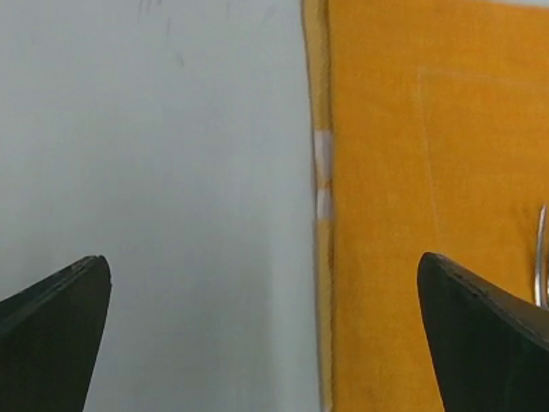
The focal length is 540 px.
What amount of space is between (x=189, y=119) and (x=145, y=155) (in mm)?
25

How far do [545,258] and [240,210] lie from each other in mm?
134

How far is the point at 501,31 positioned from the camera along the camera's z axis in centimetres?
28.0

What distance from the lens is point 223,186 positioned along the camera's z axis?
0.224 metres

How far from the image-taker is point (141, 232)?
0.211 meters

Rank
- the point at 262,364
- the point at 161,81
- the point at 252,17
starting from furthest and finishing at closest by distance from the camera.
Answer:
the point at 252,17
the point at 161,81
the point at 262,364

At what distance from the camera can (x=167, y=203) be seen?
217 millimetres

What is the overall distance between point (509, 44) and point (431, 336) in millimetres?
199

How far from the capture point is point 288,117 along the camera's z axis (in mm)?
241

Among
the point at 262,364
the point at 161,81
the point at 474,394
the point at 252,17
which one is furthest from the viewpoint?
the point at 252,17

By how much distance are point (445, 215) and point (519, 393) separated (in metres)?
0.150

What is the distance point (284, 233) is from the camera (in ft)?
0.726

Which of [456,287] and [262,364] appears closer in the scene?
[456,287]

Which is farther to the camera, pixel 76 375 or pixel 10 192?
pixel 10 192

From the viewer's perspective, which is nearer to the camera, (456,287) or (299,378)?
(456,287)

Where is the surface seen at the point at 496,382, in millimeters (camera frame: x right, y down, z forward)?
(41, 33, 100)

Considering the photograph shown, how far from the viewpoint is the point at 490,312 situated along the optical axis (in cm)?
10.2

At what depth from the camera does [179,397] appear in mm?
192

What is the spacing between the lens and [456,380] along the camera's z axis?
12.1 centimetres

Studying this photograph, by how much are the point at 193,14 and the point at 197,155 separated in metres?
0.074

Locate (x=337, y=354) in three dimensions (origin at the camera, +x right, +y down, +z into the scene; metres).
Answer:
(0.024, 0.056, 0.206)

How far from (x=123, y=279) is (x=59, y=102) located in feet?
0.270

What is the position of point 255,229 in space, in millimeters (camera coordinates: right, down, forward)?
(-8, 9, 220)
